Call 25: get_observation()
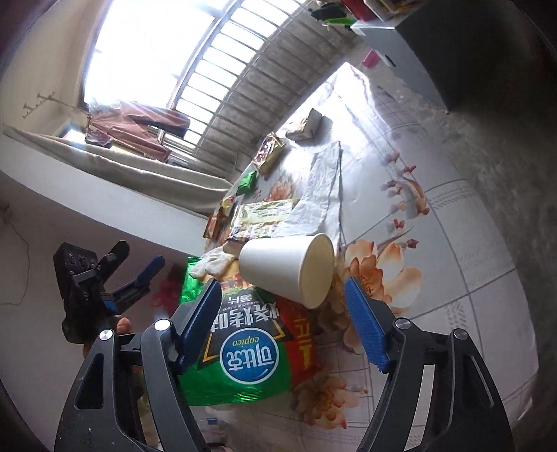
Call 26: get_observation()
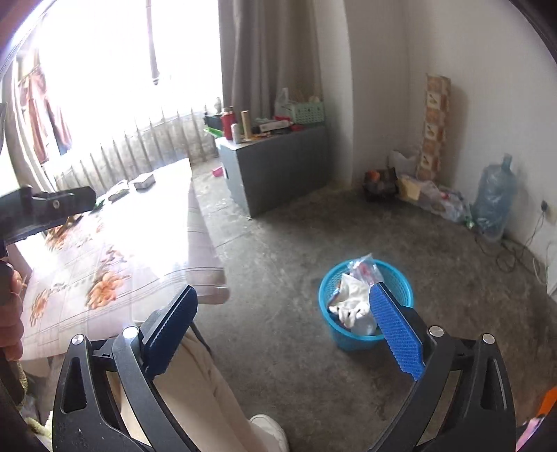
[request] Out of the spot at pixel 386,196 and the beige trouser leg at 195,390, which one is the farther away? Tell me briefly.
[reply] The spot at pixel 386,196, by depth.
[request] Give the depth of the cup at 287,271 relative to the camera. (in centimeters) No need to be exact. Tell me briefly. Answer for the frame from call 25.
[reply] Around 19 cm.
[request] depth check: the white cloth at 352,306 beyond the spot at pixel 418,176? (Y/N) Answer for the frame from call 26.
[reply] N
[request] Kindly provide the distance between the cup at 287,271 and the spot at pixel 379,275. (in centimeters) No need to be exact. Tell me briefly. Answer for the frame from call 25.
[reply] About 9 cm, straight-line.
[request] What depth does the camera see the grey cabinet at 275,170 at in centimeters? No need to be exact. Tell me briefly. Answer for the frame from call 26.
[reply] Estimated at 113 cm.
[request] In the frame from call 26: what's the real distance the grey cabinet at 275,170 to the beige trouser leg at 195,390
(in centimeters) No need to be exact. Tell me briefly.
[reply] They're about 106 cm apart.
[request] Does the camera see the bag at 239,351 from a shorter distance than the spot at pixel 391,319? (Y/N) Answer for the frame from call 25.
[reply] N
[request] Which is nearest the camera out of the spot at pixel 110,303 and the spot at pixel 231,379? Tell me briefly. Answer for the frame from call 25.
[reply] Should be the spot at pixel 231,379.
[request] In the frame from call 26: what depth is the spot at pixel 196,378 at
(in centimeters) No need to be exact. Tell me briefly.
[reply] Roughly 25 cm from the viewpoint.
